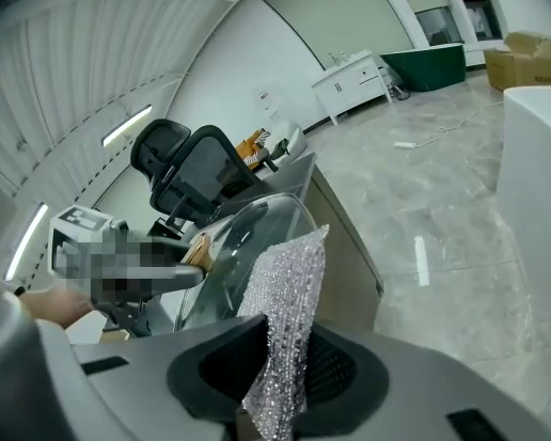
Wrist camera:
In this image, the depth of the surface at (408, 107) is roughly 1.411 m.
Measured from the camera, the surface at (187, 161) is 0.616 m away.
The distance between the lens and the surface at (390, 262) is 0.716 m.
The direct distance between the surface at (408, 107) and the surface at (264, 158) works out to 2.015 m.
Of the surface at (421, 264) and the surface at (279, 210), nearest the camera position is the surface at (279, 210).
